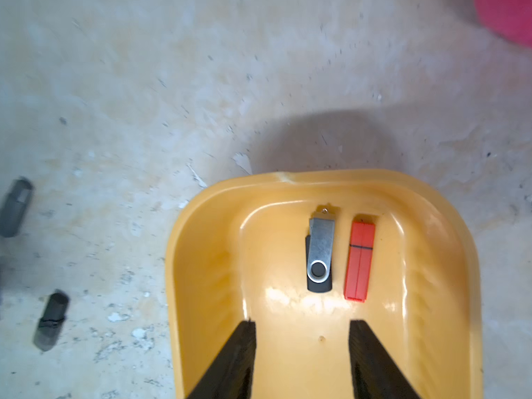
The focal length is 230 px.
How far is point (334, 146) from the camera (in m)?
0.178
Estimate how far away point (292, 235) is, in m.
0.184
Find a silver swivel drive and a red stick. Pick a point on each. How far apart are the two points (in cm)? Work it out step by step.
Silver swivel drive: pixel (320, 252), depth: about 17.1 cm
Red stick: pixel (360, 261), depth: about 17.0 cm
Gap in the image plane: about 2.9 cm
Depth gap = 17.1 - 17.0 = 0.1 cm
Distance = sqrt(gap in the image plane^2 + depth gap^2) = sqrt(2.9^2 + 0.1^2) = 2.9 cm
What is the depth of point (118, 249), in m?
0.215
